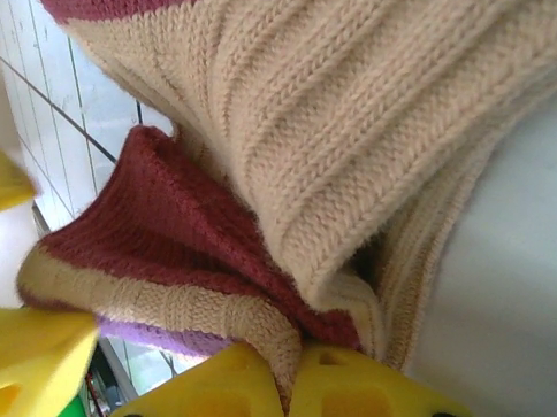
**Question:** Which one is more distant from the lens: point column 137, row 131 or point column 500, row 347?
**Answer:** Point column 137, row 131.

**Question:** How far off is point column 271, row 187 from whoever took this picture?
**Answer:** 7 cm.

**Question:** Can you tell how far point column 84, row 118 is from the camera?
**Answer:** 26 cm.

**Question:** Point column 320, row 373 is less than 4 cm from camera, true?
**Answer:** No.

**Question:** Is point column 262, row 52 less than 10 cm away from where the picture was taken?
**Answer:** Yes.

